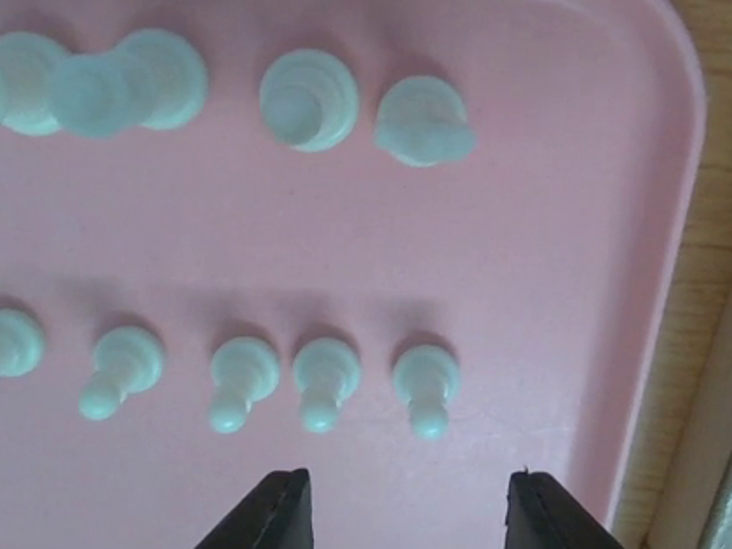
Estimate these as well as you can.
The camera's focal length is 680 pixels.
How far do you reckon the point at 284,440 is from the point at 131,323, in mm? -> approx. 46 mm
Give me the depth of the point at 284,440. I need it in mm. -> approx. 169 mm
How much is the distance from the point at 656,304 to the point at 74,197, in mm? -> approx. 126 mm
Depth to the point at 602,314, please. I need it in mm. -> approx. 153 mm
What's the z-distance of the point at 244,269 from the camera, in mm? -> approx. 154 mm
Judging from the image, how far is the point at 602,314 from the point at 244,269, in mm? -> approx. 81 mm
